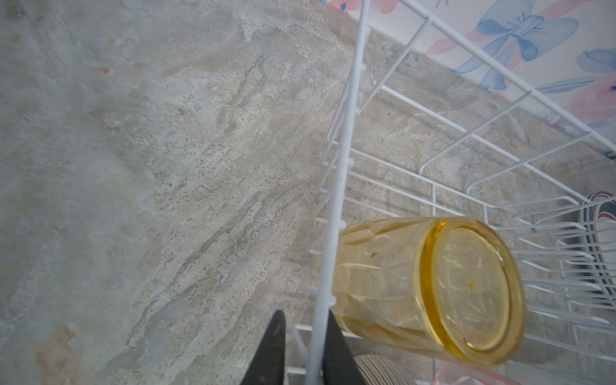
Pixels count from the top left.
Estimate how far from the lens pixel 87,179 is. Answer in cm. It's 15.5 cm away.
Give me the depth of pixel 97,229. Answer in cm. It's roughly 14.9 cm from the lens.
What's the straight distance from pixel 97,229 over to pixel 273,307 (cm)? Around 13.7 cm, point to point.
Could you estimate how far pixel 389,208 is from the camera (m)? I'd estimate 0.240 m.
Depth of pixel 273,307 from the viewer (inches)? Depth: 6.9 in.
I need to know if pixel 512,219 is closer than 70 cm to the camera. yes
